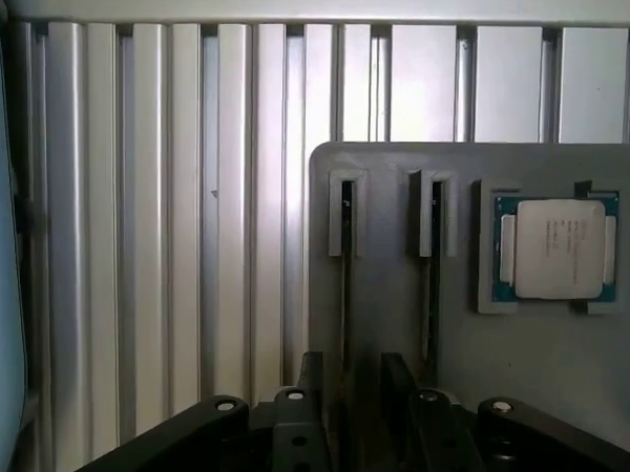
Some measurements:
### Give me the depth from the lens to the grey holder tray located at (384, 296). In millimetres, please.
Depth: 187 millimetres.

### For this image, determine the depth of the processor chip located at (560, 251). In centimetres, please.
17 centimetres from the camera.

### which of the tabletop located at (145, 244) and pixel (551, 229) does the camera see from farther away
The more distant is the tabletop located at (145, 244).

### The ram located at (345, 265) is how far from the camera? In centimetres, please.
Looks like 19 centimetres.

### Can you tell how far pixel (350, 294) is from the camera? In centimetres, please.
The depth is 19 centimetres.

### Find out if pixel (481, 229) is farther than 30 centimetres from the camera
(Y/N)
N.

